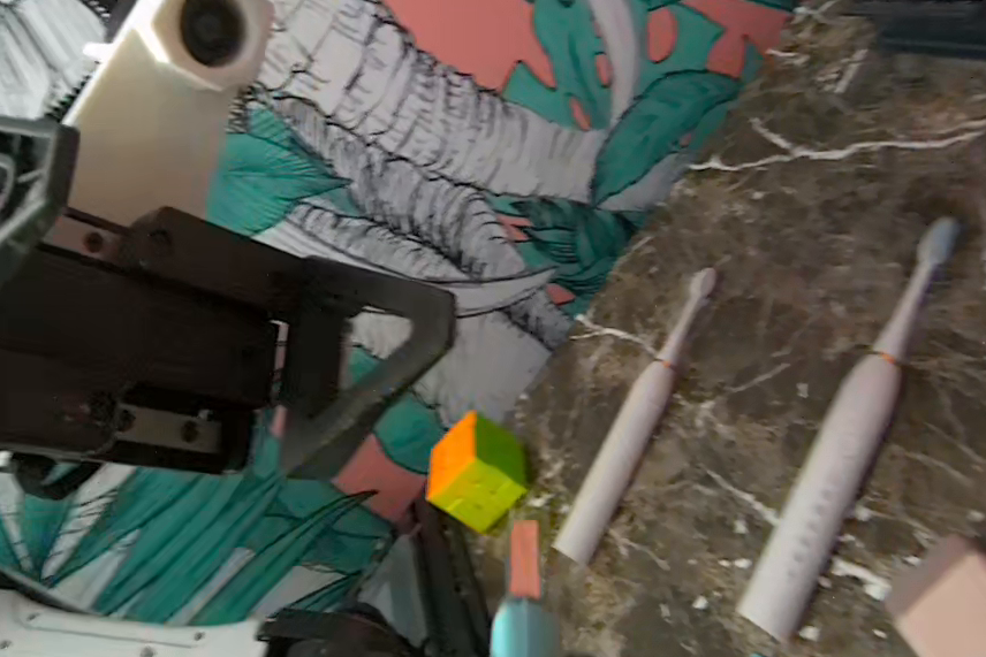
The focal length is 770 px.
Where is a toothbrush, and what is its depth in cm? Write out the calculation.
Location: (857, 419)
Edge pixels: (761, 628), (952, 219)
Apparent size = √((952 - 761)² + (628 - 219)²) = 451 px
Actual size ≈ 20.8 cm
Distance = focal length × actual size / apparent size = 770 × 20.8 / 451 = 35.5 cm
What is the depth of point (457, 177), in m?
0.705
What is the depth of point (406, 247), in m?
0.707
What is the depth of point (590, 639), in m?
0.458
